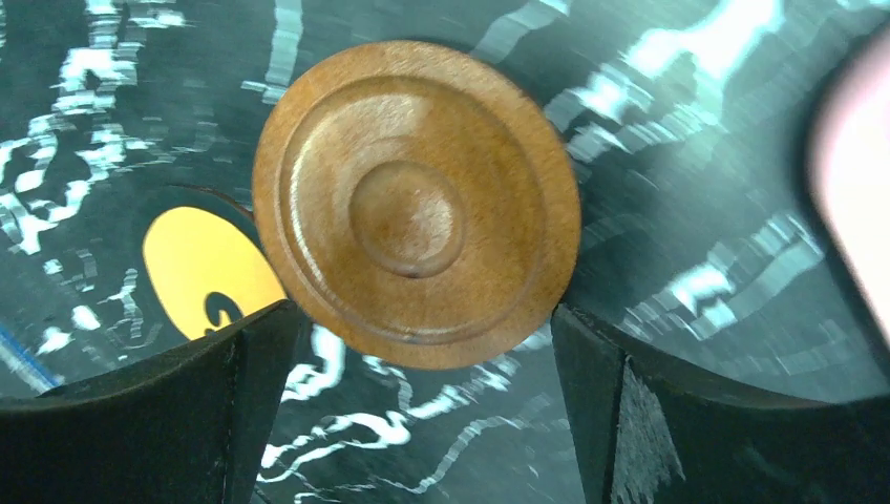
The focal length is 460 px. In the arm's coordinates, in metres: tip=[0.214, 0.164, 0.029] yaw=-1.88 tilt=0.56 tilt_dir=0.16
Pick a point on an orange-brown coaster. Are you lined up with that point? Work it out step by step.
Orange-brown coaster: at (418, 209)
Spot straight below the gripper: (422, 308)
Offset right in the picture: about -0.001 m
Offset up in the picture: about 0.033 m
Picture right, in the arm's axes = (cos(yaw), sin(yaw)) = (cos(-1.88), sin(-1.88)) = (-0.304, -0.953)
Picture up, in the arm's axes = (-sin(yaw), cos(yaw)) = (0.953, -0.304)
Move = offset right * picture right + offset up * picture up = -0.001 * (-0.304, -0.953) + 0.033 * (0.953, -0.304) = (0.032, -0.009) m
Target = tip + move = (0.214, 0.164) + (0.032, -0.009) = (0.246, 0.155) m
Length of the move = sqrt(0.032^2 + (-0.009)^2) = 0.033 m
Lined up (within 0.02 m)? 0.033 >= 0.02, so no
